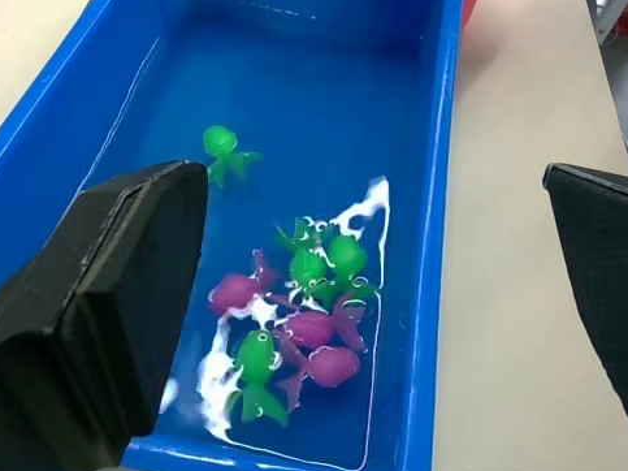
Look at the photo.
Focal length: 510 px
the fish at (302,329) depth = 233mm
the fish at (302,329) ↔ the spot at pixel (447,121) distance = 120mm
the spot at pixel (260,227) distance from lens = 269mm
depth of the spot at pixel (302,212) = 274mm
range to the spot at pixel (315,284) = 247mm
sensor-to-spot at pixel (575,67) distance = 375mm
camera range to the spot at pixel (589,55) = 381mm
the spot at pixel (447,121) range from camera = 243mm
